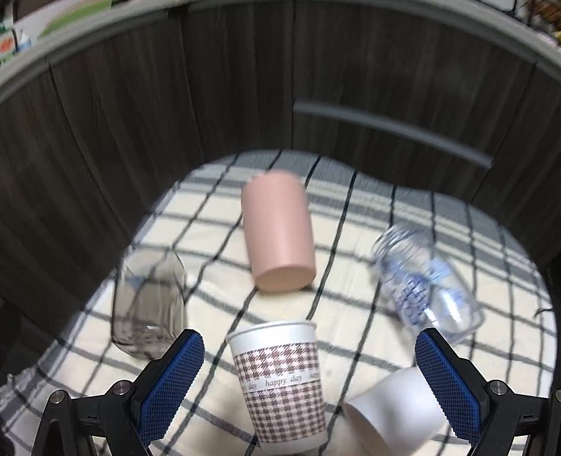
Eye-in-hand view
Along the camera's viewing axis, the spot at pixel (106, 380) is 197 mm out.
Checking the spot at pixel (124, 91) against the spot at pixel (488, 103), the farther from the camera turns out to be the spot at pixel (124, 91).
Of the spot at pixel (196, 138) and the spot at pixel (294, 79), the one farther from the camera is the spot at pixel (196, 138).
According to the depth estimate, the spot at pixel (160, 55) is 623 mm from the camera.
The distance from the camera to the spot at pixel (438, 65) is 458 mm.
